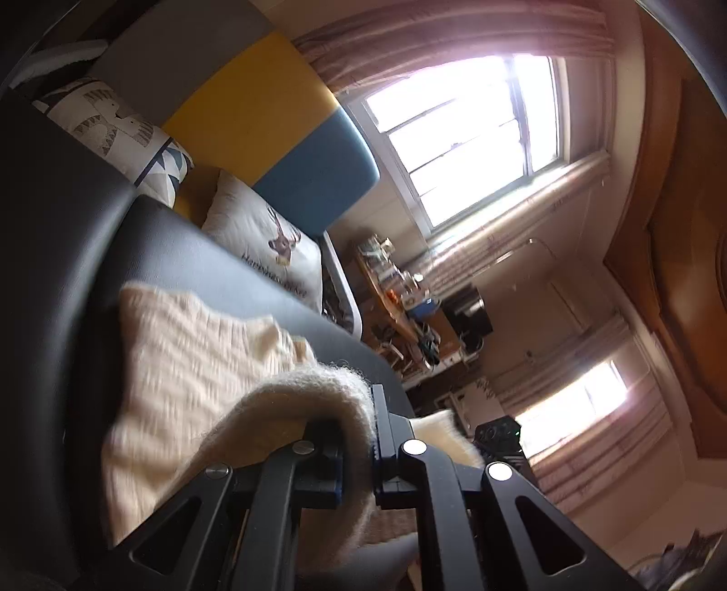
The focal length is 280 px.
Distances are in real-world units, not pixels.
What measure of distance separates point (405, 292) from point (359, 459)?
1561 mm

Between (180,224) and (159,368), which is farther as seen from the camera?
(180,224)

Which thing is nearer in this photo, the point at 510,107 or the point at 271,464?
the point at 271,464

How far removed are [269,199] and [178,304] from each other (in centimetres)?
75.9

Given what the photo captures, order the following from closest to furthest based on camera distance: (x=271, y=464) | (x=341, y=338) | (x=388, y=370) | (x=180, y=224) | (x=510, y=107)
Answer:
(x=271, y=464) < (x=180, y=224) < (x=341, y=338) < (x=388, y=370) < (x=510, y=107)

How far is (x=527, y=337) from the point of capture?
2720 millimetres

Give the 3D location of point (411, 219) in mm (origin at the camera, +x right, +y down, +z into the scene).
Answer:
(331, -598, 1610)

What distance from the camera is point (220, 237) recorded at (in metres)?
0.625

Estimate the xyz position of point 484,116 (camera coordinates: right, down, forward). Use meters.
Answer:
(0.718, -1.140, 1.168)

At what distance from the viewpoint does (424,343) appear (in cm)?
194.9

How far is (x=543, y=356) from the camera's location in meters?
2.586

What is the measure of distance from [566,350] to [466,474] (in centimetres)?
334.1

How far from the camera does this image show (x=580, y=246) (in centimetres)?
239.4

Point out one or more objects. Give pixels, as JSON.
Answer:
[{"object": "bright window", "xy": [473, 137]}, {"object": "dark table", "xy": [91, 218]}]

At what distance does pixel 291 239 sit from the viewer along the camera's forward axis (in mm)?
852

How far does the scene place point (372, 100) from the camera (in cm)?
100.6

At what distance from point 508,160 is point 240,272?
187.5 cm

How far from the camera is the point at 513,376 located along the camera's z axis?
268.3 centimetres
